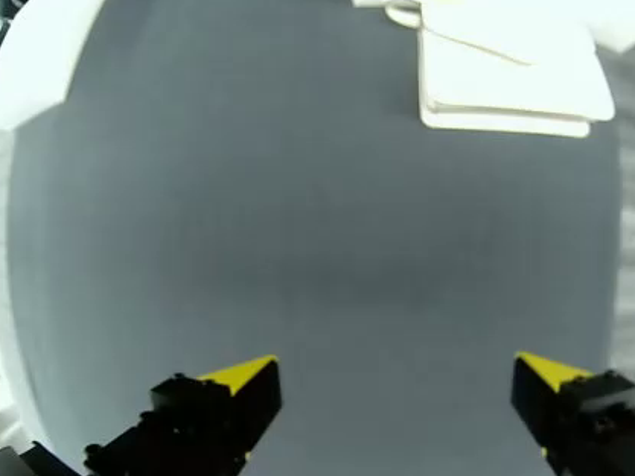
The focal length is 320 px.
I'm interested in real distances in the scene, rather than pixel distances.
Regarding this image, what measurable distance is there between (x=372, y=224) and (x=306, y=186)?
7.8 centimetres

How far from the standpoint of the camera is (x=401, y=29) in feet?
1.020

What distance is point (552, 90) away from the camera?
216 millimetres

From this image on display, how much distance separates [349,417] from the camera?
32.0 cm

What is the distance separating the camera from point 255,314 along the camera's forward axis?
345 millimetres

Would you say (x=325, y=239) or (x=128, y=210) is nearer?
(x=325, y=239)

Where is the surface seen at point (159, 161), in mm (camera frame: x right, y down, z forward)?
(-212, -96, 381)

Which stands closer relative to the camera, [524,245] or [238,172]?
[524,245]

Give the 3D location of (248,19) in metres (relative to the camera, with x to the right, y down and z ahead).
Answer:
(-0.110, -0.289, 0.358)

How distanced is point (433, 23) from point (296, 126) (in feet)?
0.583

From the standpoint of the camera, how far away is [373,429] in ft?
1.027

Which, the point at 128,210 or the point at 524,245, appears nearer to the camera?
the point at 524,245

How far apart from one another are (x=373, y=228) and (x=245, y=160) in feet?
0.528

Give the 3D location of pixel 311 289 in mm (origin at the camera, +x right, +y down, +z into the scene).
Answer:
(-7, 53, 330)

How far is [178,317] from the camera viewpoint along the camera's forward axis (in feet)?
1.216

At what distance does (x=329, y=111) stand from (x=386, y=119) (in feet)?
0.200

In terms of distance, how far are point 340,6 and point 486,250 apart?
0.339 meters

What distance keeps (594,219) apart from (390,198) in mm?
234

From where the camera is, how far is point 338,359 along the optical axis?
0.323m

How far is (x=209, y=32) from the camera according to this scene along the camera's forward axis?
372 mm

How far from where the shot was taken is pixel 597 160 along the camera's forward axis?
0.255 metres
